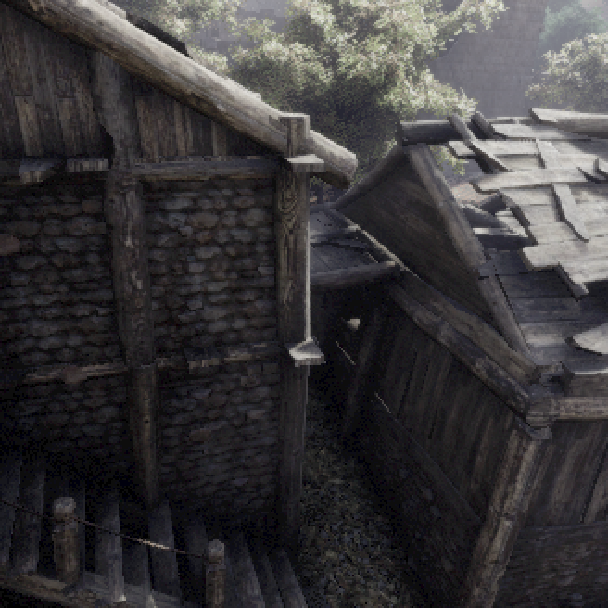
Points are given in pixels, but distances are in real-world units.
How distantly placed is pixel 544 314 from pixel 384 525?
573cm

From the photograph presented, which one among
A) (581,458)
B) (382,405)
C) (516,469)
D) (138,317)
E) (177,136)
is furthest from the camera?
(382,405)

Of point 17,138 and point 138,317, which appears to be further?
point 138,317

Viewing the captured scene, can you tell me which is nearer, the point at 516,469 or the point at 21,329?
the point at 21,329

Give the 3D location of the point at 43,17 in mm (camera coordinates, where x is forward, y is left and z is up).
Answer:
(6675, 2987, 3264)

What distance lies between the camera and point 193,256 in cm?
847

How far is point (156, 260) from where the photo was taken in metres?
8.33

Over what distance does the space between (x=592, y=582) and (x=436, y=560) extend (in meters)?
2.89

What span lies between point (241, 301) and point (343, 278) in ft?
12.6

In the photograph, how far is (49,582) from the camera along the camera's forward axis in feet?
23.6

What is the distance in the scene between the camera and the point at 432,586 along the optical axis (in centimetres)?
1103

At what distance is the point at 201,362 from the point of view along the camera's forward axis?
8.63 m

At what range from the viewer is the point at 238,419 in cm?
981

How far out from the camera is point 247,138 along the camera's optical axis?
813 centimetres

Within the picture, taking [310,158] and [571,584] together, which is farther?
[571,584]

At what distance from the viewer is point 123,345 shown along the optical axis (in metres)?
8.55

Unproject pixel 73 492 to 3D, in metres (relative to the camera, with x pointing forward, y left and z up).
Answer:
(8.80, 3.54, -2.87)

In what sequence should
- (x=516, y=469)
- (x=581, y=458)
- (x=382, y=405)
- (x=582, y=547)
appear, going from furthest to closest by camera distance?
(x=382, y=405) → (x=582, y=547) → (x=581, y=458) → (x=516, y=469)

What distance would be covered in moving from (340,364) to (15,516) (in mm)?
8812

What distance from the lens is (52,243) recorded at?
780 centimetres

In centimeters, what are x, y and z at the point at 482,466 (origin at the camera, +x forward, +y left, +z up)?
(983, -289, -266)

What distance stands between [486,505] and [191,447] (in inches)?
193

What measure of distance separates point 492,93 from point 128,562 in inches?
1210
